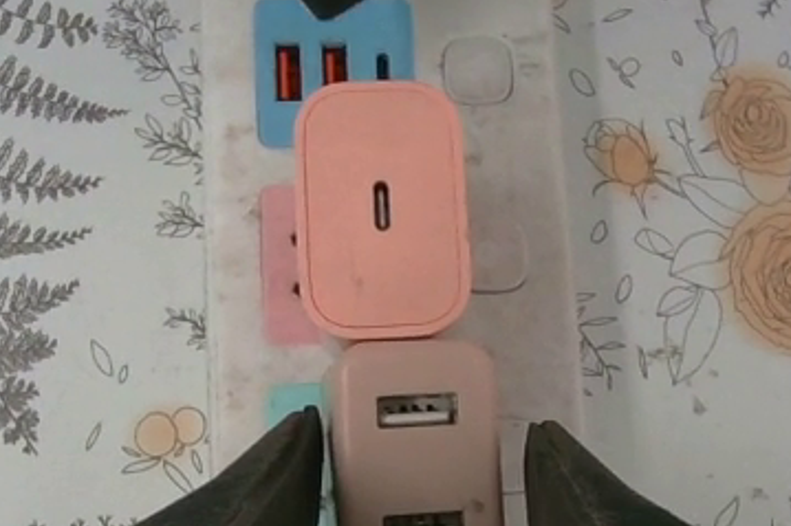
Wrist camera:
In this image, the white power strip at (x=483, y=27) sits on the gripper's right.
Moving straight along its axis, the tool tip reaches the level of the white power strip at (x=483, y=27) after 9.2cm.
